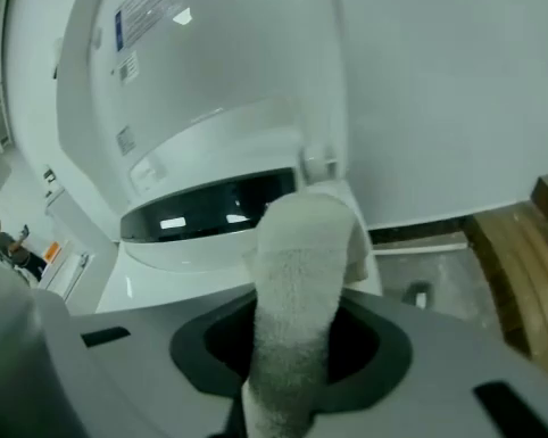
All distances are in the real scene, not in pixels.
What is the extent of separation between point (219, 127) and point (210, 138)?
0.065ft

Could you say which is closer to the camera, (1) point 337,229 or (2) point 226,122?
(1) point 337,229

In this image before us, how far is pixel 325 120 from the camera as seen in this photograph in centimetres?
14.6

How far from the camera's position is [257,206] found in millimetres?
139

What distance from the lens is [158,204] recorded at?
0.622 ft

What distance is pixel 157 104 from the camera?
0.180 metres

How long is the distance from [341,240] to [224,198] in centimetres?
11.2

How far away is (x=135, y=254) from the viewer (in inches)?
8.87

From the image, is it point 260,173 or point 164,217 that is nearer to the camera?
point 260,173

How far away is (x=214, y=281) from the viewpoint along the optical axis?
165 millimetres

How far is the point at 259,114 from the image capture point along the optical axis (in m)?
0.162

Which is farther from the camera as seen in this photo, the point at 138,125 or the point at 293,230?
the point at 138,125

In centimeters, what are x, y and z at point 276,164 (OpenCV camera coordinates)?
(0.2, -4.6, 14.1)

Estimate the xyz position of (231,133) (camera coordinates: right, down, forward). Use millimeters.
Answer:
(-52, -99, 184)

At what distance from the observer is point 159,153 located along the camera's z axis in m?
0.225

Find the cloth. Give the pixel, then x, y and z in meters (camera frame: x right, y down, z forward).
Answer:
(297, 266), at (0.010, 0.021, 0.073)

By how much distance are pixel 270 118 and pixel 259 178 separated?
0.243 ft

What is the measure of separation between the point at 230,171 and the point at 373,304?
0.153m
